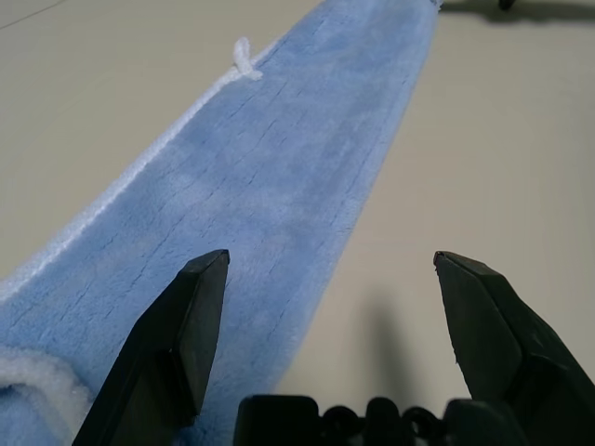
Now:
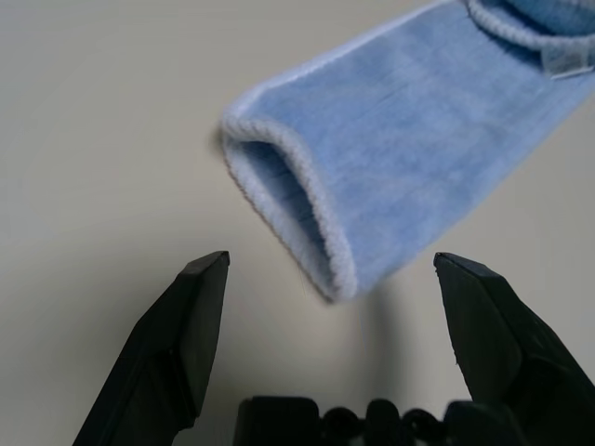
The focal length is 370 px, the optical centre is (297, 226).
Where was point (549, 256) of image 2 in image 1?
[437, 311]
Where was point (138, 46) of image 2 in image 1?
out of view
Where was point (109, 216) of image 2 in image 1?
out of view
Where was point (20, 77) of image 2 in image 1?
out of view
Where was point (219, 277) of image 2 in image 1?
on the gripper
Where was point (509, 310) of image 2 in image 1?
on the gripper
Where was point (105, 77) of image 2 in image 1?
out of view
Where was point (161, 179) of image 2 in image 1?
out of view
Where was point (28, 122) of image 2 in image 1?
out of view
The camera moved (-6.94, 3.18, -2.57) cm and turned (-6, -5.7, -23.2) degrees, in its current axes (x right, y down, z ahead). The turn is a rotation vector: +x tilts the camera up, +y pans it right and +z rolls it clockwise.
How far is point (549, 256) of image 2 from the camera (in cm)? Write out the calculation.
Match in image 1: (437, 311)
Lens distortion: small
Corrected for the turn = (437, 311) rotated by (6, 5.7, 23.2) degrees = (437, 330)
Shift in x = 437 − 549 = -112 px
Pixels from centre = 437 − 297 = 140 px
Depth = (focal length × move right − pixels from centre × move ahead) ÷ shift = (370 × (-6.94) − 140 × (-2.57)) ÷ (-112) = (-2567.8 − (-359.8)) ÷ (-112) = -2208 ÷ (-112) = 19.7 cm
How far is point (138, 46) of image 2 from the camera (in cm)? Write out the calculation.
Match in image 1: out of view, so can't triangulate
Depth ≈ 18.6 cm
